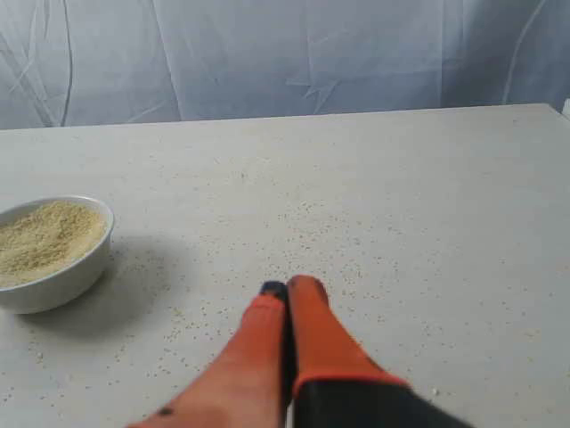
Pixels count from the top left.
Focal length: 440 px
Q: Give me the depth of the surface at (100, 239).
A: Somewhere near 36.5 cm.
Q: From where this photo was taken, how far away is the surface at (311, 63)?
A: Roughly 74.4 cm.
Q: Is the surface at (205, 227) in front of the surface at (524, 110), as seen from the camera?
A: Yes
Q: Tell me the distance between the camera and the surface at (211, 81).
A: 77.5 cm.
Q: Between the surface at (49, 255) and the surface at (287, 152), what's closest to the camera?
A: The surface at (49, 255) sits closer.
